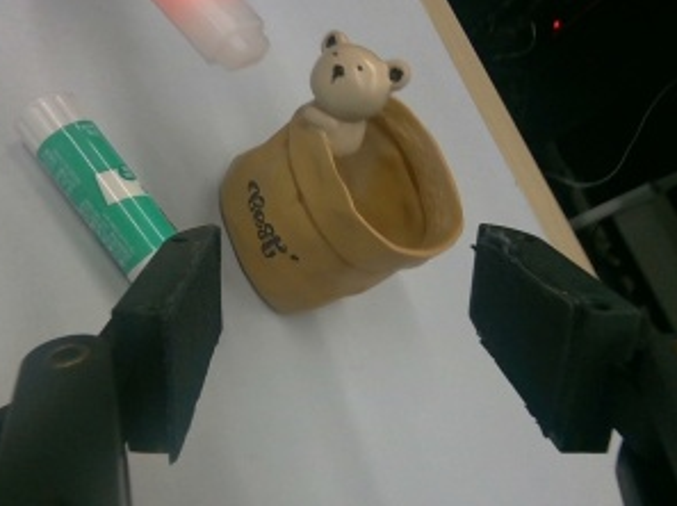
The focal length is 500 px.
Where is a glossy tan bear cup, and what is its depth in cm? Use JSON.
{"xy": [356, 217], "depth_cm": 16.5}
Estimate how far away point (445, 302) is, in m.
0.289
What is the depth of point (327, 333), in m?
0.233
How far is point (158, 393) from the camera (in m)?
0.071
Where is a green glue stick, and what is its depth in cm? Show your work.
Pixel: (99, 183)
Endpoints: (68, 203), (124, 159)
Size in pixels = √((124 - 68)² + (203 - 159)²) = 71 px
Physical size ≈ 2.5 cm
Depth = focal length · physical size / size in pixels = 500 · 2.5 / 71 = 17.6 cm
